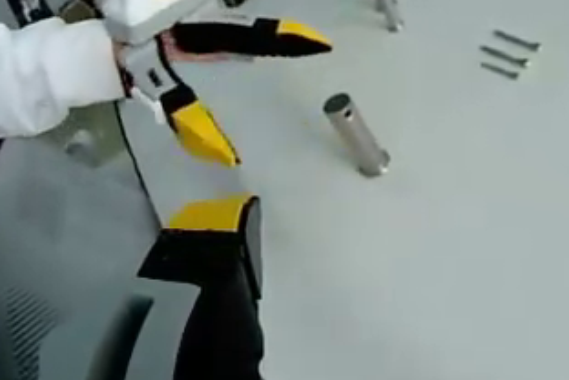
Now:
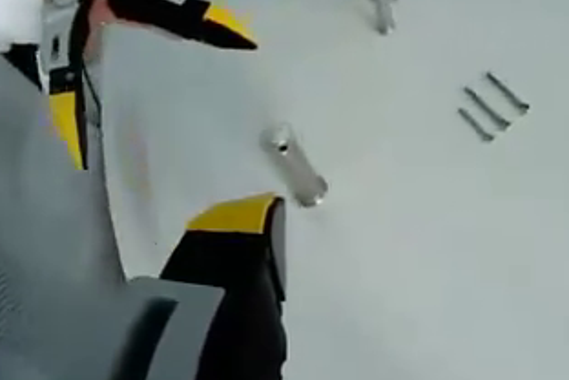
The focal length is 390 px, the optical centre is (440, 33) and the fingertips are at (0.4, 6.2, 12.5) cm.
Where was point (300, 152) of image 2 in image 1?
[362, 122]
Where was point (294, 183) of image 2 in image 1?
[358, 156]
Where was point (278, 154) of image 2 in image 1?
[343, 121]
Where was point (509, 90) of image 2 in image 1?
[518, 38]
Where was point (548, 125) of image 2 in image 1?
[558, 54]
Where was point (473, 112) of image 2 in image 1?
[493, 62]
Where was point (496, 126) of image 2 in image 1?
[517, 66]
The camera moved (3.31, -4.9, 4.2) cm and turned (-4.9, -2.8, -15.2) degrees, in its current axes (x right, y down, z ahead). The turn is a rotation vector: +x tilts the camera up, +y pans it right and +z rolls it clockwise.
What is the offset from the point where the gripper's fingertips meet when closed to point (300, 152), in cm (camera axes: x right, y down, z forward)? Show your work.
Same point in image 1: (362, 122)
Lens distortion: too large to triangulate
Depth by eye ≈ 21.0 cm
Right of the camera ≈ -8.3 cm
Down from the camera ≈ 7.0 cm
From the fingertips = (right, down, depth) - fingertips = (-8.3, 7.0, 21.0) - (0.4, 6.2, 12.5) = (-8.7, 0.8, 8.5) cm
Between the fingers? no
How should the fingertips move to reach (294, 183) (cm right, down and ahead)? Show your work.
Same point in image 1: (358, 156)
Lens distortion: too large to triangulate
Depth by eye ≈ 21.4 cm
Right of the camera ≈ -9.0 cm
Down from the camera ≈ 9.2 cm
From the fingertips = (right, down, depth) - fingertips = (-9.0, 9.2, 21.4) - (0.4, 6.2, 12.5) = (-9.4, 3.0, 8.9) cm
Between the fingers? no
